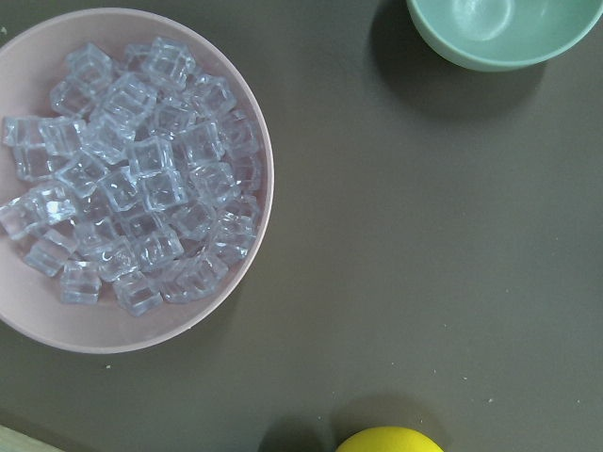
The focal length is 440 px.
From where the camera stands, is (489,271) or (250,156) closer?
(250,156)

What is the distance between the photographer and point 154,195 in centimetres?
28.2

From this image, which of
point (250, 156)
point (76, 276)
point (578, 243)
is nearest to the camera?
point (250, 156)

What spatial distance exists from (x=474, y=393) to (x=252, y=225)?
213 mm

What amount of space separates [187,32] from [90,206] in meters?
0.13

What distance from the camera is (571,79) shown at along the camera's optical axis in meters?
0.33

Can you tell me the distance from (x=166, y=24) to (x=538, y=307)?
324mm

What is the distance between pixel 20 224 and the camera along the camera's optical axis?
288mm

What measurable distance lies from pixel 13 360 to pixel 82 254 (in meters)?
0.13

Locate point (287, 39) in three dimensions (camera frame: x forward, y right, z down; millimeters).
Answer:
(344, -12, -147)

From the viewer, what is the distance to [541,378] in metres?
0.33

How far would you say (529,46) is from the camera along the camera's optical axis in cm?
30.7

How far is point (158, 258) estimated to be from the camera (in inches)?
11.61

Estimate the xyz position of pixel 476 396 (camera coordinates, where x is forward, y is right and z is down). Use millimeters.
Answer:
(331, 132, 131)

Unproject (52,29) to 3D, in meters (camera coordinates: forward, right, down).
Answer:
(0.257, -0.148, -0.116)

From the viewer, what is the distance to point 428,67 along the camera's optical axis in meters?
0.34

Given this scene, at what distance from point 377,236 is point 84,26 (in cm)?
24.1

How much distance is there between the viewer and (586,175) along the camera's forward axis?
330mm

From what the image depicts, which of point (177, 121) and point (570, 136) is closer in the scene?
point (177, 121)

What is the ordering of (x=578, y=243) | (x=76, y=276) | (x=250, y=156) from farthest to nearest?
1. (x=578, y=243)
2. (x=76, y=276)
3. (x=250, y=156)

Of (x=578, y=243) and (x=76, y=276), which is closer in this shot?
(x=76, y=276)

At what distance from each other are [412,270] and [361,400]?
0.11 m

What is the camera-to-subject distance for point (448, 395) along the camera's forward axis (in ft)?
1.09
